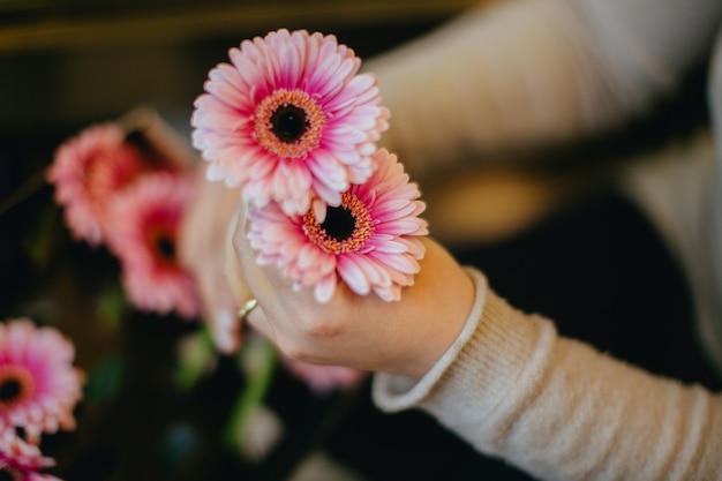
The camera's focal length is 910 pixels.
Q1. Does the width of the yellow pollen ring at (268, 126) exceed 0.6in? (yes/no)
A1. Yes

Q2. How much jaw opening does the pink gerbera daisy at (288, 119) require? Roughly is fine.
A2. 3in wide.

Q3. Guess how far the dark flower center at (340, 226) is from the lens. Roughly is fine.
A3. Maybe 16in.

